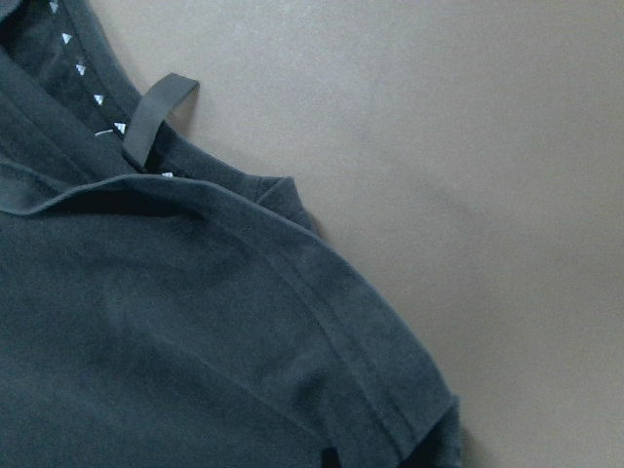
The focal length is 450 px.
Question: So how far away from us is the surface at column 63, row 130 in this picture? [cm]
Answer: 23.6 centimetres

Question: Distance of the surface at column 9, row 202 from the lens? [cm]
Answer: 23.1 centimetres

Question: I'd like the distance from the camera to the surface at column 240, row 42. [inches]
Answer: 8.9 inches

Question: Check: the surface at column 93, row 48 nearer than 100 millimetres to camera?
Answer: no

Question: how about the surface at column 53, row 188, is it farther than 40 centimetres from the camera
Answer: no

